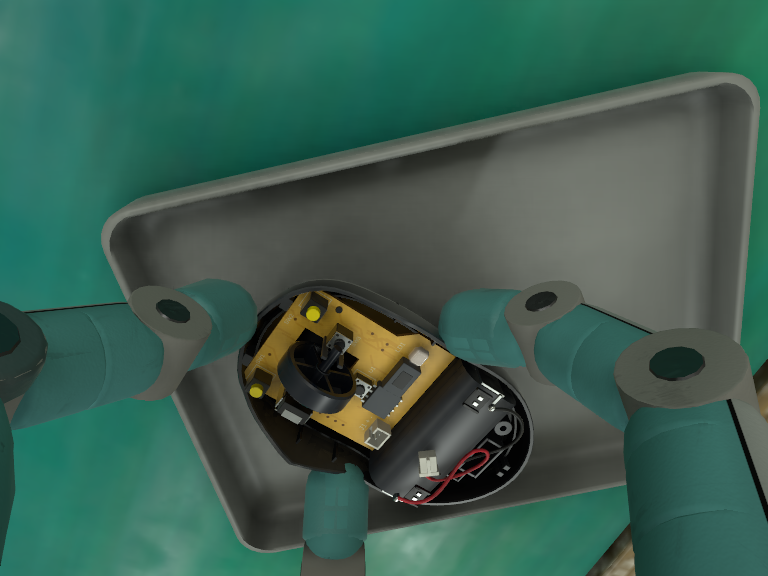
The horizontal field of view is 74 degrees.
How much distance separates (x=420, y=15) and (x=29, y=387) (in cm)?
13.9

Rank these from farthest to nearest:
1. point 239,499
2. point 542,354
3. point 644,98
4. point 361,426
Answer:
point 239,499, point 361,426, point 644,98, point 542,354

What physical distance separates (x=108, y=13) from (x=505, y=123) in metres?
0.120

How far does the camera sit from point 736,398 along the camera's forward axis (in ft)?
0.273

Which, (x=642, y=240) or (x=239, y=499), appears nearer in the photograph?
(x=642, y=240)

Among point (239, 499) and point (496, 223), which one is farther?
point (239, 499)

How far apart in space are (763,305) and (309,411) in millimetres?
179

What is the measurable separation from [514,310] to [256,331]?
79 millimetres

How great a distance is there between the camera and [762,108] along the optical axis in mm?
170

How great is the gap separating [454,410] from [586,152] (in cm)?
9.5

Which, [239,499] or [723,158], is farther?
[239,499]

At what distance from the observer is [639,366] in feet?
0.313

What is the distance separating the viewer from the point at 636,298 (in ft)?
0.635

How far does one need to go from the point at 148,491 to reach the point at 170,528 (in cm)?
2.3

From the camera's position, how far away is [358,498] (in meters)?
0.170

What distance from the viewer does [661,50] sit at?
0.531ft

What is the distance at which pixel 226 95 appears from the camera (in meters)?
0.161

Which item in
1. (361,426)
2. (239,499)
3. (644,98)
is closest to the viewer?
(644,98)

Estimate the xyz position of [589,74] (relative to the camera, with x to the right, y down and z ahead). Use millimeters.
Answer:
(65, -68, 164)

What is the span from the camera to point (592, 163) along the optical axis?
17.2 cm

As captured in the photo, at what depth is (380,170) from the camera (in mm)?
170

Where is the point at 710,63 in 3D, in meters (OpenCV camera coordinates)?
(0.104, -0.072, 0.164)

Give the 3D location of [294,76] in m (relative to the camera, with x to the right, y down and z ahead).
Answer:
(-0.028, -0.066, 0.160)
